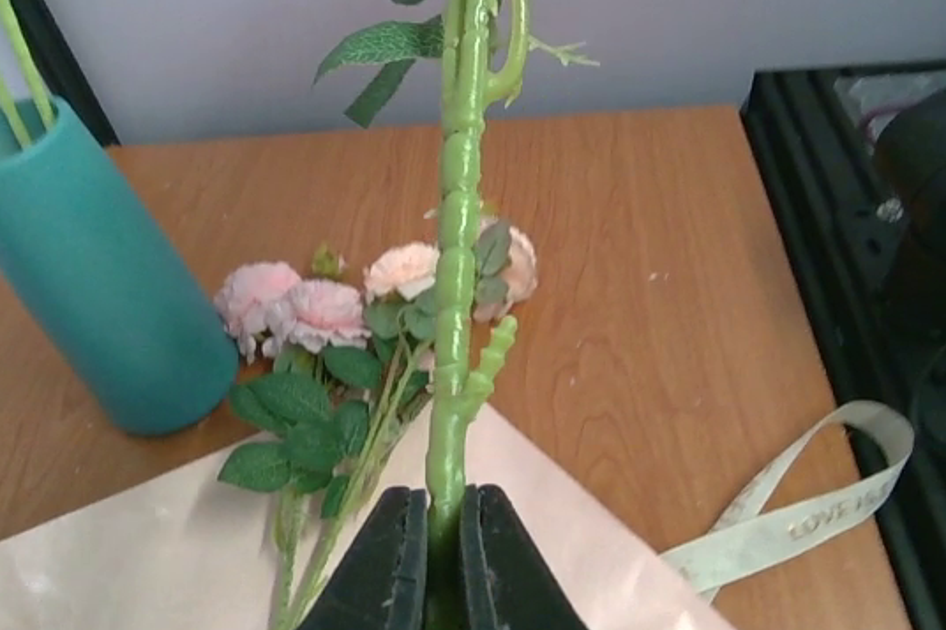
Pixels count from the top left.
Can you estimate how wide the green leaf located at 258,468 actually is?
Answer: roughly 35 millimeters
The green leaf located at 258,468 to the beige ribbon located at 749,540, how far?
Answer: roughly 255 millimeters
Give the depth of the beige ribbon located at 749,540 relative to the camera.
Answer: roughly 348 millimeters
